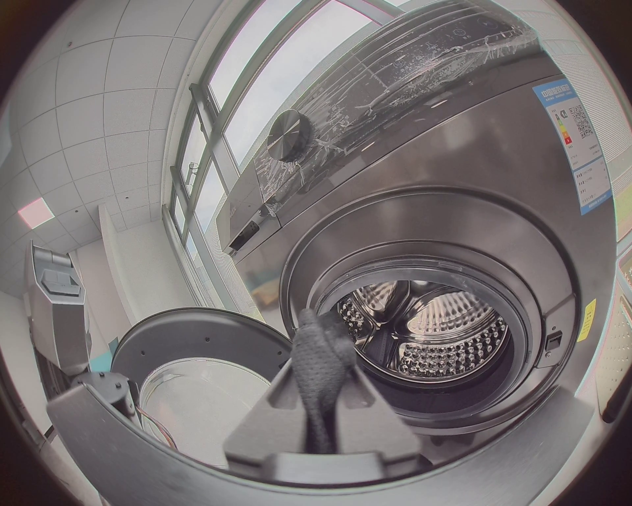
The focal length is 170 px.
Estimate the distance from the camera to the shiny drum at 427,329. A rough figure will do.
about 42 cm
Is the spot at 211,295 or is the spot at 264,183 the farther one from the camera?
the spot at 211,295
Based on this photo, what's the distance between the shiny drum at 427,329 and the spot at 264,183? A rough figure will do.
about 55 cm
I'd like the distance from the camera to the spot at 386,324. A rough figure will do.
about 54 cm
